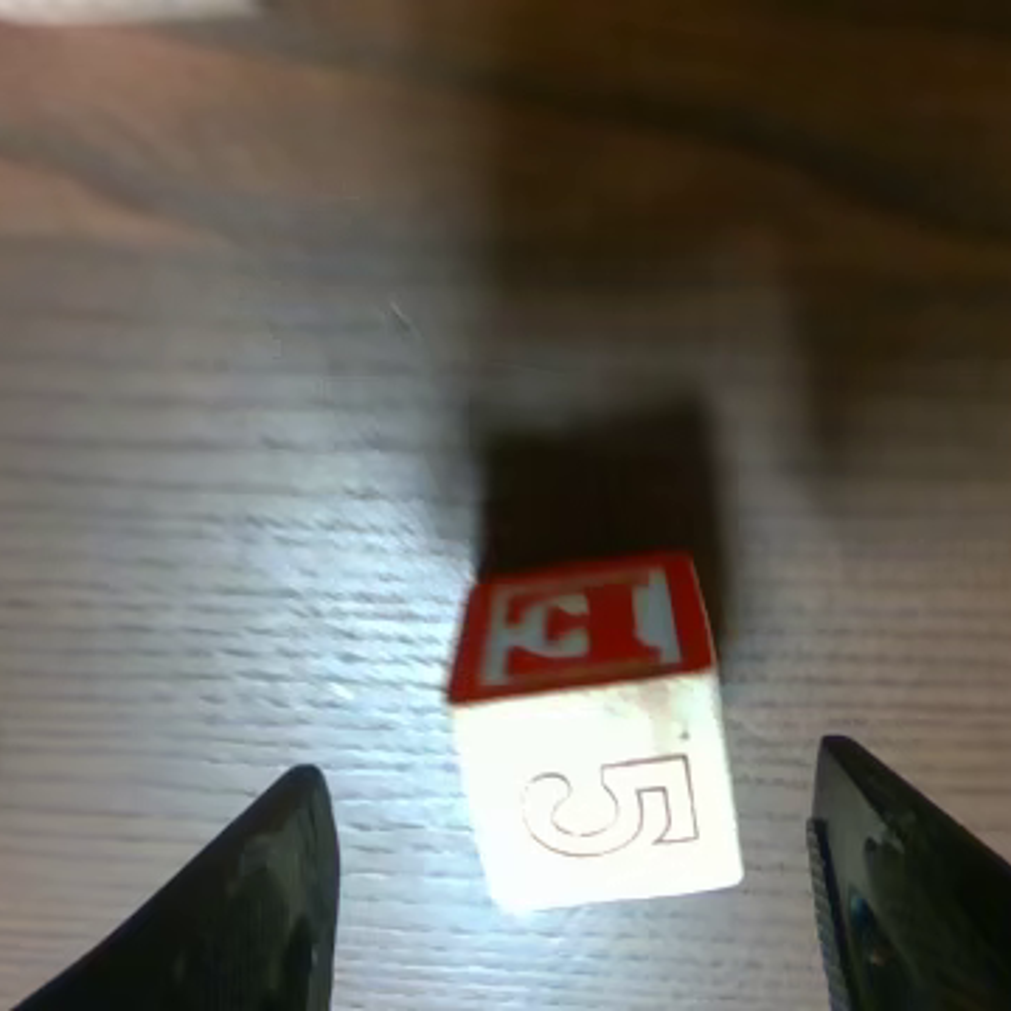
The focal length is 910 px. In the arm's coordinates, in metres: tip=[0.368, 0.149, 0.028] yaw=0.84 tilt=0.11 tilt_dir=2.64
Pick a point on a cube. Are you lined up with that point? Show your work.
Cube: pixel (593, 737)
Going straight down, the gripper lands at: (549, 803)
Gap right in the image ≈ 0.005 m
Gap up in the image ≈ 0.009 m
Image right, in the arm's axes = (cos(yaw), sin(yaw)) = (cos(0.84), sin(0.84)) = (0.667, 0.745)
Image up, in the arm's axes = (-sin(yaw), cos(yaw)) = (-0.745, 0.667)
Move = gap right × image right + gap up × image up = 0.005 × (0.667, 0.745) + 0.009 × (-0.745, 0.667) = (-0.003, 0.010) m
Goal = tip + move = (0.368, 0.149) + (-0.003, 0.010) = (0.365, 0.159) m
Distance to move = √((-0.003)² + 0.010²) = 0.010 m
Lined up (within 0.02 m)? 0.010 < 0.02, so yes
